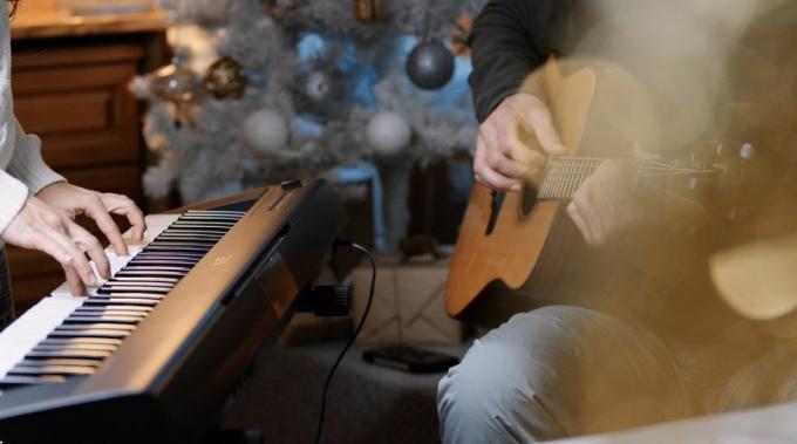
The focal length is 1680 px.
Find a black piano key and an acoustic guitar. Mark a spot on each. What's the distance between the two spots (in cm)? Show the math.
Black piano key: at (52, 370), depth ≈ 168.7 cm
Acoustic guitar: at (539, 214), depth ≈ 262.1 cm
Gap in the image plane ≈ 59.2 cm
Depth gap = 262.1 - 168.7 = 93.4 cm
Total distance = √(gap in the image plane² + depth gap²) = √(59.2² + 93.4²) = 110.6 cm
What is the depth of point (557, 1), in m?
2.74
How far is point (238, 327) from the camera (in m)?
1.81
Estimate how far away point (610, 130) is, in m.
2.50
